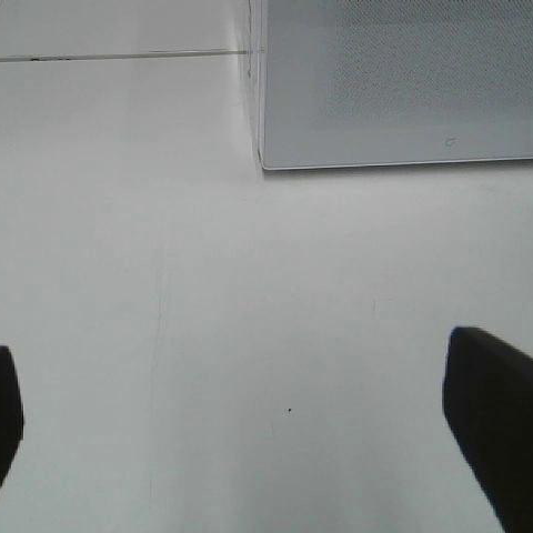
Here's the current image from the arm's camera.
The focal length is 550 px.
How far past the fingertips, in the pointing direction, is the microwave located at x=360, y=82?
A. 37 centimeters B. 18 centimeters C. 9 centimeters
A
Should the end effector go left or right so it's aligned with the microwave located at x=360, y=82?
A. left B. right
B
